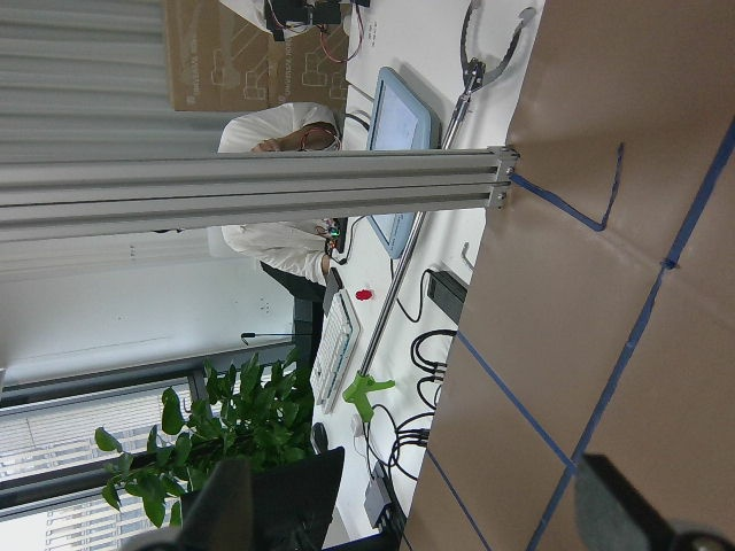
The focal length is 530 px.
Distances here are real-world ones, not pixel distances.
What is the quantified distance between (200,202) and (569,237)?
0.36 m

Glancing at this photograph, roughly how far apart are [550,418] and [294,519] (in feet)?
2.37

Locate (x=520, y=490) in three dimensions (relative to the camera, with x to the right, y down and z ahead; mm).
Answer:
(185, 265, 656)

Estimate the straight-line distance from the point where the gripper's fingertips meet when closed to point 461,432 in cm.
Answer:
64.3

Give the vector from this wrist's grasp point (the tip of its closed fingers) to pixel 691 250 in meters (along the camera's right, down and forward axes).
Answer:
(0.242, -0.077, 0.260)

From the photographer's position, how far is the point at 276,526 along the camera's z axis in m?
1.10

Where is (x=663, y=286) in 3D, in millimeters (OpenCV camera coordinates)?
(246, 9, 447)

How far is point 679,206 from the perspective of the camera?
427 millimetres

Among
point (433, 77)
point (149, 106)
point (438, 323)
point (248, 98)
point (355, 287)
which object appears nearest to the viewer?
point (433, 77)

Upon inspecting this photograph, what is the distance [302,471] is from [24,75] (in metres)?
2.85

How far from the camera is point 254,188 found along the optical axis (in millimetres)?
483

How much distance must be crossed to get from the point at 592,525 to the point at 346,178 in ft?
1.39

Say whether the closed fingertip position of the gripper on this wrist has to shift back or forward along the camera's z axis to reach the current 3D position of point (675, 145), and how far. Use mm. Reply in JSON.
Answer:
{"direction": "forward", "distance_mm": 263}

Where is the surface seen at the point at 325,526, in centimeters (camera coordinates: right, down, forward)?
(-9.8, 55.4, 117.9)

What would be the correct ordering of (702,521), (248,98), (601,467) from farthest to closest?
(248,98) > (702,521) > (601,467)

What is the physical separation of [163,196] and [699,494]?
1.676 ft

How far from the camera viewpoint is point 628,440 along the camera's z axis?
0.50m

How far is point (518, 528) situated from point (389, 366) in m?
0.51

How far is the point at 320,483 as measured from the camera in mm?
1079

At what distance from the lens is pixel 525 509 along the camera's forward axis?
0.65m

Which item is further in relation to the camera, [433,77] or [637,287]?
[433,77]

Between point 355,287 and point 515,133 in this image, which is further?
point 355,287

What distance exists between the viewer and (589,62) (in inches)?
19.28

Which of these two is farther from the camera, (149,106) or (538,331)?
(149,106)

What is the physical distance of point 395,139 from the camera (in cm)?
94.7

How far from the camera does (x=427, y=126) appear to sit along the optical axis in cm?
84.2

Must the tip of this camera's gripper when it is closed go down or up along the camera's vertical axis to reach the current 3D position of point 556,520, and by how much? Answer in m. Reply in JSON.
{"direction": "down", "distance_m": 0.219}
